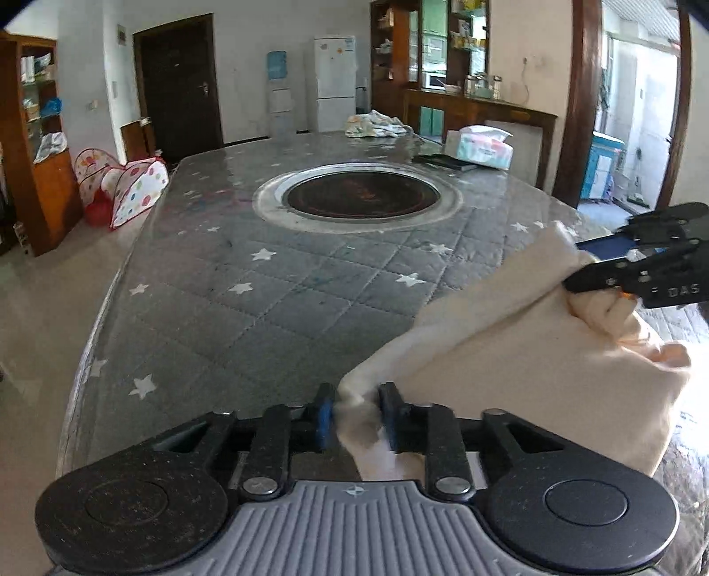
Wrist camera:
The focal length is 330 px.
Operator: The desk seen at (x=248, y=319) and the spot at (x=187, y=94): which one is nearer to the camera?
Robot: I'd say the desk seen at (x=248, y=319).
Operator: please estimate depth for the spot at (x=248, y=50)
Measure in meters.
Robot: About 2.934 meters.
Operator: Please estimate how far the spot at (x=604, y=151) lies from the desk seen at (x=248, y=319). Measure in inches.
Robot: Roughly 126.6 inches in a straight line.
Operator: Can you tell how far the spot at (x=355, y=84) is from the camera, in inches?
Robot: About 130.8 inches.
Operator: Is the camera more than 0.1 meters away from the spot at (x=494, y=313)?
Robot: Yes.
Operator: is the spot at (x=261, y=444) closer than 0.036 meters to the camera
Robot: No.
